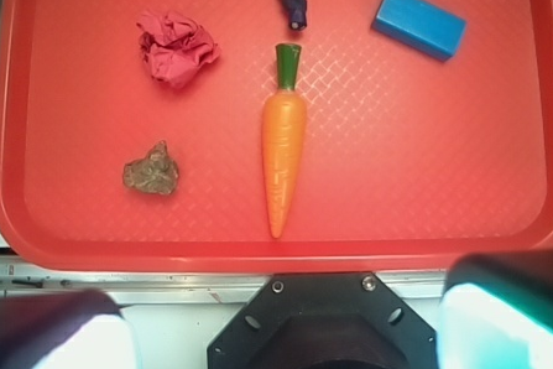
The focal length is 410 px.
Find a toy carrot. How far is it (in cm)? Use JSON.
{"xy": [282, 112], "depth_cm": 26.1}
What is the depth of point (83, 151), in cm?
27.1
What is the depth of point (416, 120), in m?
0.281
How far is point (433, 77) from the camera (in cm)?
28.3
